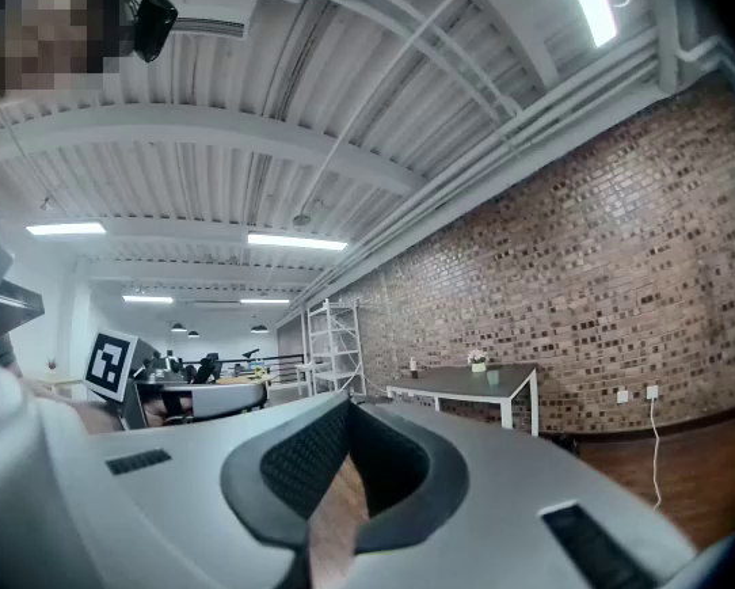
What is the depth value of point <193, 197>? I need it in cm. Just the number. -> 175.5
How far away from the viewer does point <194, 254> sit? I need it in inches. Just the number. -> 113.0
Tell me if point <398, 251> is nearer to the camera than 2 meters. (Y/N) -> N
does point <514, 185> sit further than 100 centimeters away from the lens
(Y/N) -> Y
